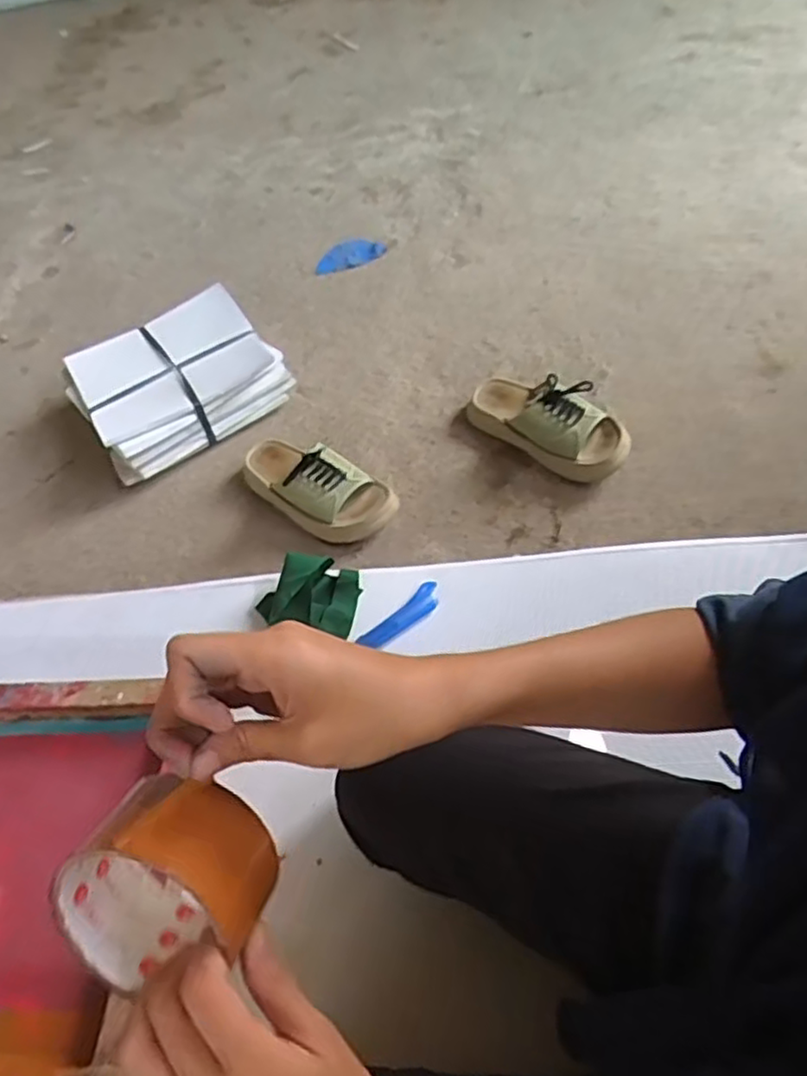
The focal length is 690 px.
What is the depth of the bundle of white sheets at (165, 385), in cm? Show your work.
Edge pixels: (100, 443), (276, 348)
Physical size ≈ 30.6 cm
Size in pixels = sqrt((276 - 100)^2 + (443 - 348)^2) = 200 px
Depth = focal length * physical size / size in pixels = 690 * 30.6 / 200 = 105.6 cm
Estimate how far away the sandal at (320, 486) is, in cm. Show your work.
Edge pixels: (254, 447), (380, 529)
Physical size ≈ 20.0 cm
Size in pixels = sqrt((380 - 254)^2 + (529 - 447)^2) = 150 px
Depth = focal length * physical size / size in pixels = 690 * 20.0 / 150 = 92.0 cm
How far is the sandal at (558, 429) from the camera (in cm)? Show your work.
Edge pixels: (481, 384), (622, 465)
Physical size ≈ 21.9 cm
Size in pixels = sqrt((622 - 481)^2 + (465 - 384)^2) = 163 px
Depth = focal length * physical size / size in pixels = 690 * 21.9 / 163 = 92.7 cm
